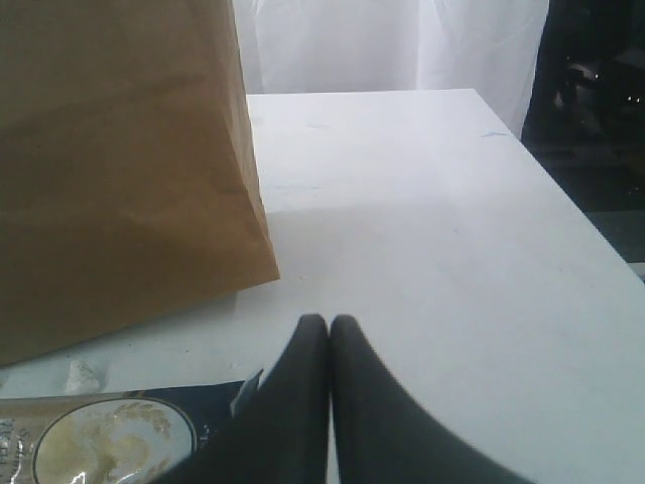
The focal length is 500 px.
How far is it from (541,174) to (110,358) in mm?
455

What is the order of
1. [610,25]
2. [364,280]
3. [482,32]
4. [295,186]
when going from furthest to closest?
[610,25] > [482,32] > [295,186] > [364,280]

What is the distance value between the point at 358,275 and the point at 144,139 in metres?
0.211

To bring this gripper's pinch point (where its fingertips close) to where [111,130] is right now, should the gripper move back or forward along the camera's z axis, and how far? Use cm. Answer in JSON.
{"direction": "forward", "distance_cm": 11.7}

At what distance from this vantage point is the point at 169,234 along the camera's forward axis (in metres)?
0.289

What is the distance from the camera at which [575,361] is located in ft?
1.093

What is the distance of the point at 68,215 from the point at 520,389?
0.930ft

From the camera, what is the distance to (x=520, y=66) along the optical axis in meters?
0.817

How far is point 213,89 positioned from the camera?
0.779 ft

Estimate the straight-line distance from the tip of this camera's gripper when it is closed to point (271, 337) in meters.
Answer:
0.232

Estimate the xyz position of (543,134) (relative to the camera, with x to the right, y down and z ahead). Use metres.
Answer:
(0.390, -0.153, 0.878)

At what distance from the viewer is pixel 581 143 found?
2.617 ft

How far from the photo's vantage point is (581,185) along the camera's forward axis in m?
0.676

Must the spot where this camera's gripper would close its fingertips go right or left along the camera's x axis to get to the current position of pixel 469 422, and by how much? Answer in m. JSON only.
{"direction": "right", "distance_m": 0.087}

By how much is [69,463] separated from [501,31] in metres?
0.787

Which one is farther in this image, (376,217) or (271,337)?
(376,217)

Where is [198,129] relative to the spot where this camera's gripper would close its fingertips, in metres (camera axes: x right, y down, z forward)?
(-0.061, -0.078, 0.129)

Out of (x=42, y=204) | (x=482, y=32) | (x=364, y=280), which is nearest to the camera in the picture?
(x=42, y=204)

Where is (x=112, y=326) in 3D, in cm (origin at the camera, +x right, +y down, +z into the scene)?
(-13.9, 6.9, 33.2)

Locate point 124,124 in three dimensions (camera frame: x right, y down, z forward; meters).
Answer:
(-0.093, -0.046, 0.237)

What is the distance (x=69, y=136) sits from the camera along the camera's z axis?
234 millimetres

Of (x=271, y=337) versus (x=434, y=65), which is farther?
(x=434, y=65)

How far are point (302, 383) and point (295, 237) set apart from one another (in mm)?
357

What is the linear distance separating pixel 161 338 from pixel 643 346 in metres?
0.331

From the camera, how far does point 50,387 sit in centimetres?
31.1

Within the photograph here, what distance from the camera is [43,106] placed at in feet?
0.727

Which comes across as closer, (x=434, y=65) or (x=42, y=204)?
(x=42, y=204)
